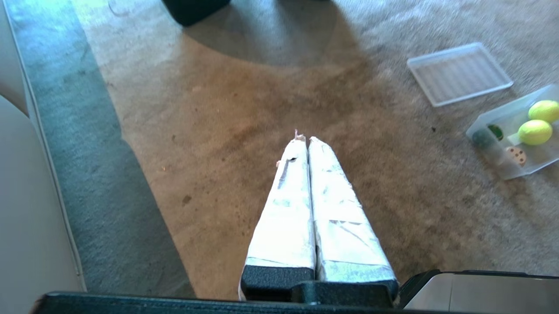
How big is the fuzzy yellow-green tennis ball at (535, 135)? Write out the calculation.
Real span ≈ 6.6 cm
Edge pixels: (535, 120), (535, 145)
Span in the image = 145 - 120 = 25 px
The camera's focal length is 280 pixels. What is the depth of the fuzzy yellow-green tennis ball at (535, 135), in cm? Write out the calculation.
Depth = focal length * real span / span in the image = 280 * 6.6 / 25 = 73.9 cm
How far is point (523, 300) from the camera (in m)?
0.40
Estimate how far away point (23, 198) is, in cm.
44.3
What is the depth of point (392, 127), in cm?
79.5
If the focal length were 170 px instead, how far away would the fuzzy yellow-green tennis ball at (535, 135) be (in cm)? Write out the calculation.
Depth = focal length * real span / span in the image = 170 * 6.6 / 25 = 44.9 cm
